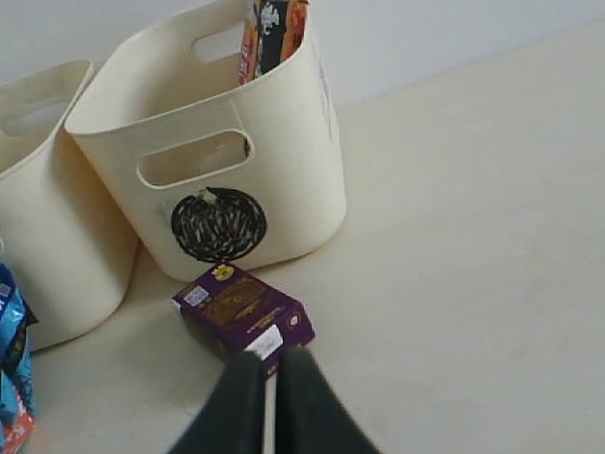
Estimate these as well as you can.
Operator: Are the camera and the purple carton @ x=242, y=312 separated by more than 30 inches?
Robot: no
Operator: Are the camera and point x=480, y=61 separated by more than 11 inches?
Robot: yes
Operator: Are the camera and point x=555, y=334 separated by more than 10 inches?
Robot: yes
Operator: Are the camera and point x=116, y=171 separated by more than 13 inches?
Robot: yes
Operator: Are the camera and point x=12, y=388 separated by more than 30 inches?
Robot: no
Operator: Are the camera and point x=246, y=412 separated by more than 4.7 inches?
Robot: no
